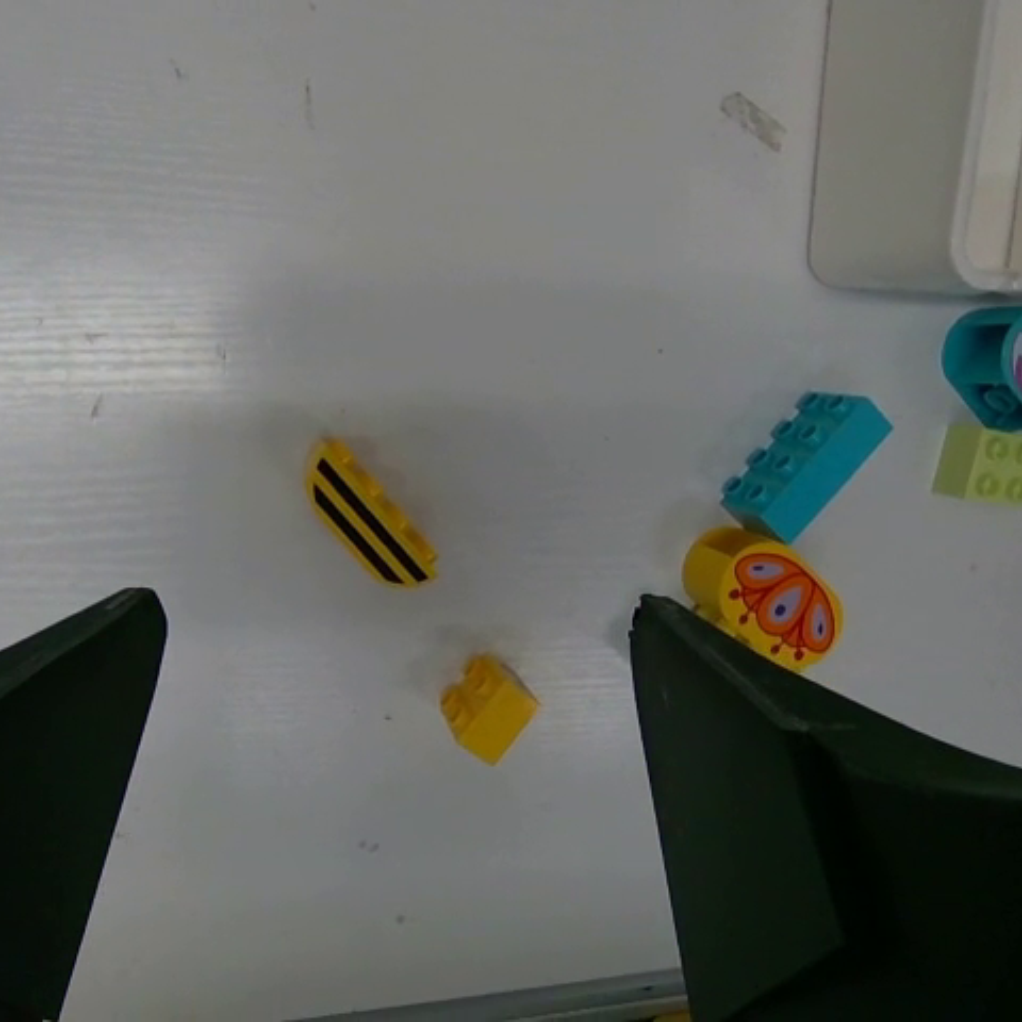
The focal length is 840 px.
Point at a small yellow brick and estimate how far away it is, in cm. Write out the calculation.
Position in the image: (490, 707)
Edges: (457, 744), (514, 672)
Span in pixels = sqrt((514 - 457)^2 + (744 - 672)^2) = 92 px
True span: about 3.5 cm
Depth = focal length * true span / span in pixels = 840 * 3.5 / 92 = 32.0 cm
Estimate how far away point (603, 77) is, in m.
0.313
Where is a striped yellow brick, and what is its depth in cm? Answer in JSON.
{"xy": [371, 516], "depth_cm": 29.8}
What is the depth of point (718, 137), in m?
0.326
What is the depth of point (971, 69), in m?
0.247
